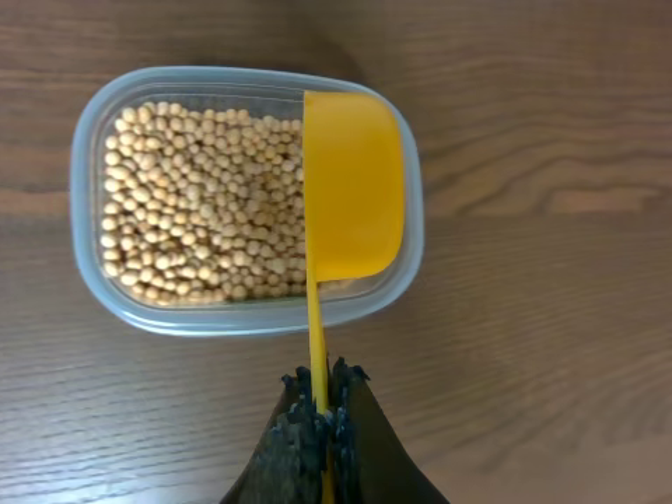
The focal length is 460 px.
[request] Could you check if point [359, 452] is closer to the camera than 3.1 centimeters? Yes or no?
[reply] No.
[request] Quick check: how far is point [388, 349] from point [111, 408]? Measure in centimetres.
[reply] Approximately 16.9 centimeters.
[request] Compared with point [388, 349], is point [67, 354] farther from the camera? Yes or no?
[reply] No.
